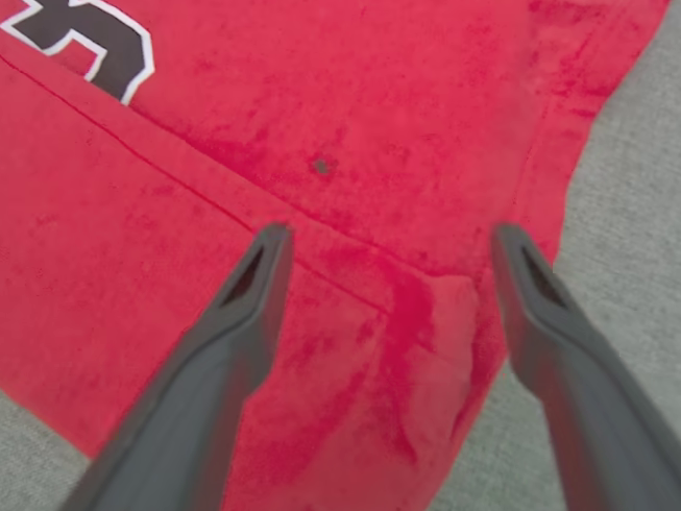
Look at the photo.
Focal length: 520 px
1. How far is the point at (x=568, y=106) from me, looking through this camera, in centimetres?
~16.6 cm.
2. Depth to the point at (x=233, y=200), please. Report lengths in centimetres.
~15.8 cm.
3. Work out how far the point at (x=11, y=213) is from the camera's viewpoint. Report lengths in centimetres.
~16.0 cm.
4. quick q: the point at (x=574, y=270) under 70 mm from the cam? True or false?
False.
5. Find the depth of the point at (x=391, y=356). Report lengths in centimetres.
~14.4 cm.
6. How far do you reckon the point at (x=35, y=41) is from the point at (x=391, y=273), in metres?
~0.144 m.
